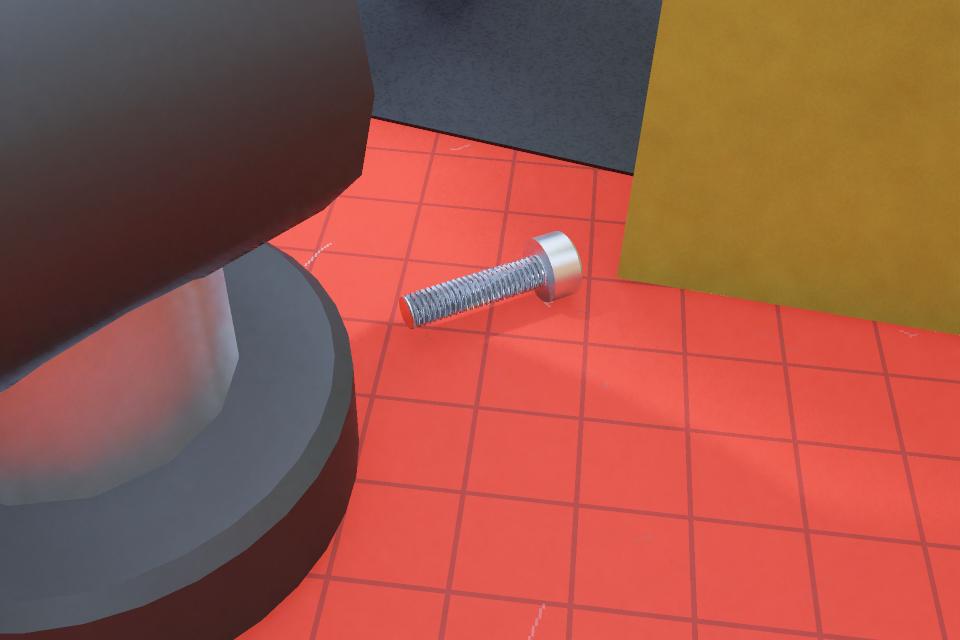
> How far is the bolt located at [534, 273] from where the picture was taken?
29.6 centimeters
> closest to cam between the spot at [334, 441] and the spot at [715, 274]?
the spot at [334, 441]
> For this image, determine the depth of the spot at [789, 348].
29.5 centimeters
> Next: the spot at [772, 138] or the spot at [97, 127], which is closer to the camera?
the spot at [97, 127]
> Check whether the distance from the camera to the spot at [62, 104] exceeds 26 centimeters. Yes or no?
no
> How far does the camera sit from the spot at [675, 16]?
25.2 centimeters
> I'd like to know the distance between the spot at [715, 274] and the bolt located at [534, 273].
5.3 centimeters
